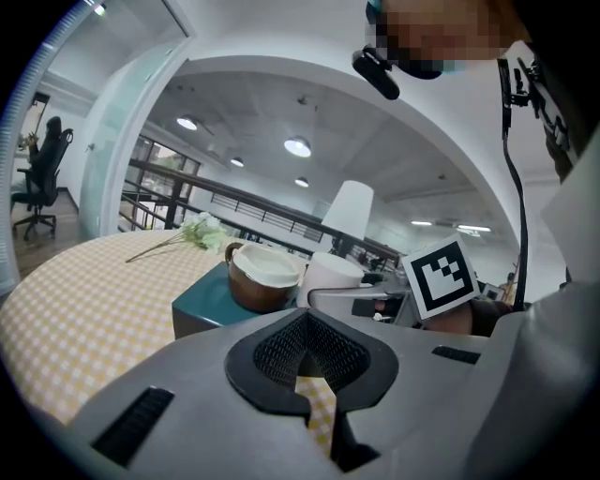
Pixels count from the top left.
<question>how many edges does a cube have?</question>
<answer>12 edges</answer>
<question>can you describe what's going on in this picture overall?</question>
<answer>a gripper is reaching over a round table in a bright indoor space, with a brown and white pot on a teal box and some white flowers nearby. a person with a blurred-out face leans in at the top right, and there's a black and white square marker on the right. an office chair, a railing and ceiling lights are in the background.</answer>
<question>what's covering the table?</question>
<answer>a yellow and white checkered cloth</answer>
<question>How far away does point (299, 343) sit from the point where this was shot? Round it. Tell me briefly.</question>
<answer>The distance between the lens and point (299, 343) is 9 centimetres.</answer>
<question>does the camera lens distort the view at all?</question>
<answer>yes, it's a wide fisheye view with curved lines and dark corners.</answer>
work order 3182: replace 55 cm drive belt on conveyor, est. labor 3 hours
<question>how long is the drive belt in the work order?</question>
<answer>55 cm</answer>
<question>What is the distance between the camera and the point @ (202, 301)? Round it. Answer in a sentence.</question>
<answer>The z-distance from the camera to the point @ (202, 301) is 14 centimetres.</answer>
